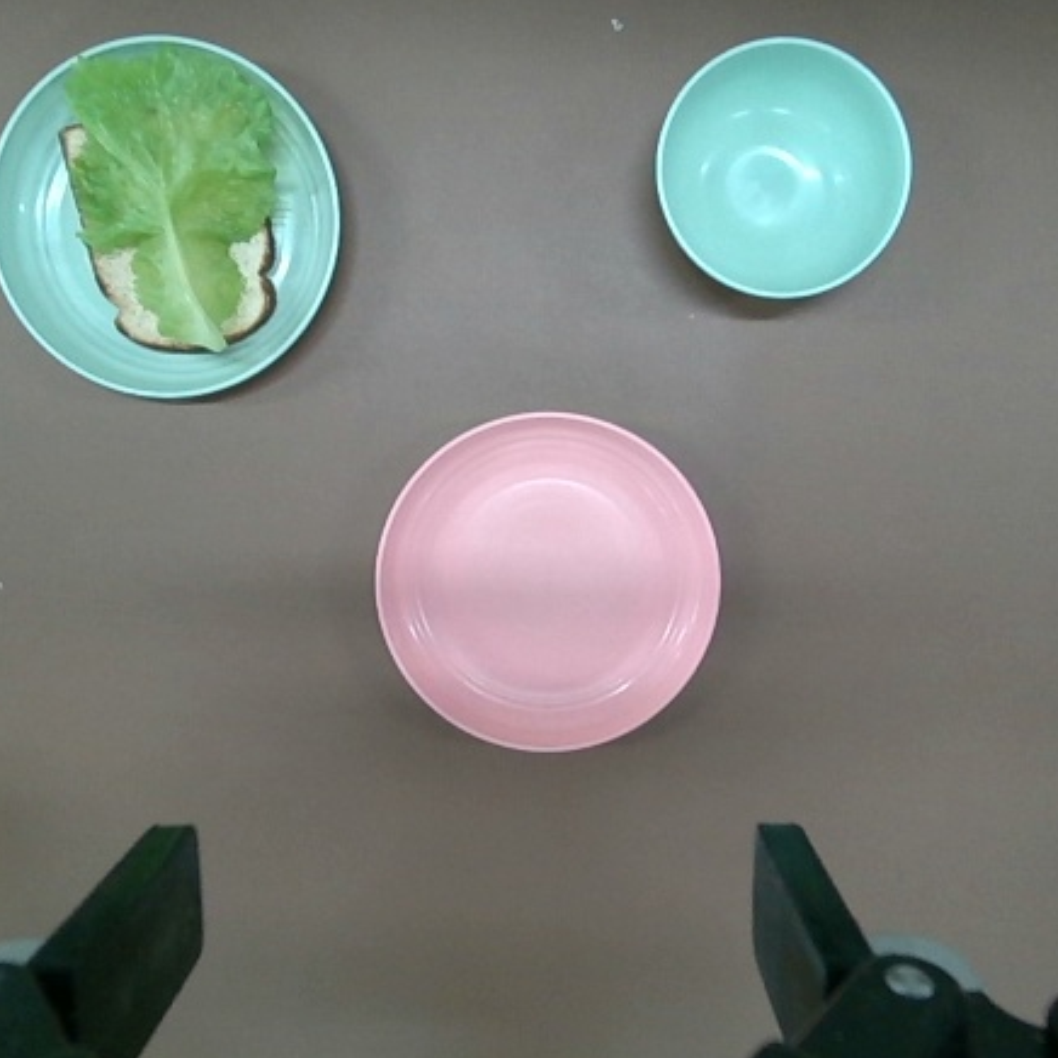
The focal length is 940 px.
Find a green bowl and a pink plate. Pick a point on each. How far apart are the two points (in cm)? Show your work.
Green bowl: at (782, 154), depth ≈ 53.4 cm
Pink plate: at (549, 559), depth ≈ 56.5 cm
Offset across the image ≈ 26.8 cm
Depth offset = 56.5 - 53.4 = 3.1 cm
Total distance = √(offset across the image² + depth offset²) = √(26.8² + 3.1²) = 27.0 cm
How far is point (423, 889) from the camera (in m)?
0.582
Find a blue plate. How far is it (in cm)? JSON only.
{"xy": [59, 304], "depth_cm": 53.9}
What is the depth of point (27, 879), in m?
0.582
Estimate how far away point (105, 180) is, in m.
0.518
